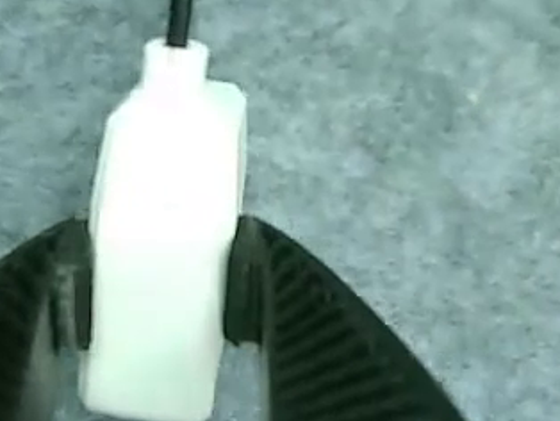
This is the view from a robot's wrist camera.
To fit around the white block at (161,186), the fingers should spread 2 cm.
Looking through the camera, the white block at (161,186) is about 12 cm away.
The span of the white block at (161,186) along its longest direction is 6 cm.
